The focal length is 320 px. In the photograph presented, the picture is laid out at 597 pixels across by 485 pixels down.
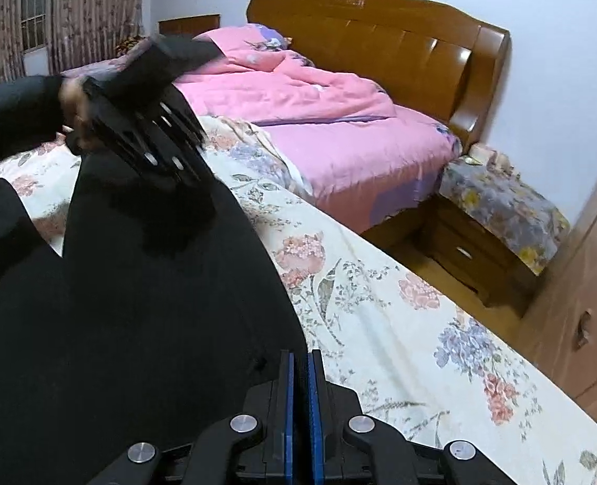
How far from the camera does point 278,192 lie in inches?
17.08

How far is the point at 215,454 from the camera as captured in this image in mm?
58

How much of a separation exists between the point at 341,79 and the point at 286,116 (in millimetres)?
526

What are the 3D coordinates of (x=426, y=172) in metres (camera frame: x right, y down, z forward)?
(0.462, -0.265, 1.096)

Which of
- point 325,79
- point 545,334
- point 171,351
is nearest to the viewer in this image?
point 171,351

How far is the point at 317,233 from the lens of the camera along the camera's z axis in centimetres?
37.1

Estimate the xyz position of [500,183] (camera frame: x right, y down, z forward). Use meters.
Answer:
(0.846, -0.273, 1.162)

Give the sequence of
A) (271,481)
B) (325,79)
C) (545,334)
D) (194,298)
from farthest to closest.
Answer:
1. (325,79)
2. (545,334)
3. (194,298)
4. (271,481)

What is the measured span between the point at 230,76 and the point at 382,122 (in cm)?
62.7

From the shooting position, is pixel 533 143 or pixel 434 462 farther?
pixel 533 143

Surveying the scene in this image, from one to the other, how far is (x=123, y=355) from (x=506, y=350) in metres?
0.337

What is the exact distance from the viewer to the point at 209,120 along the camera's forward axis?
2.549ft

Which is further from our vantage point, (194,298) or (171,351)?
(194,298)

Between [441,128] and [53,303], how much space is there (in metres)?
1.398

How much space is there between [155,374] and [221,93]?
0.993 metres

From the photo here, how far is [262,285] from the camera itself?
0.238m

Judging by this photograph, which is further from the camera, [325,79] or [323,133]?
[325,79]

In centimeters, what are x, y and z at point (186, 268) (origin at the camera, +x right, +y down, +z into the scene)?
(-9.0, 2.0, 25.1)

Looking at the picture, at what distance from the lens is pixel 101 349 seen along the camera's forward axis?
0.600ft

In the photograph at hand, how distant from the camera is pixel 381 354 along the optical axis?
254 mm

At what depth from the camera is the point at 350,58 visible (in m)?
1.505

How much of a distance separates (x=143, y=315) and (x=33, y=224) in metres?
0.323

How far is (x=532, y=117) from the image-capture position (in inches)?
43.89
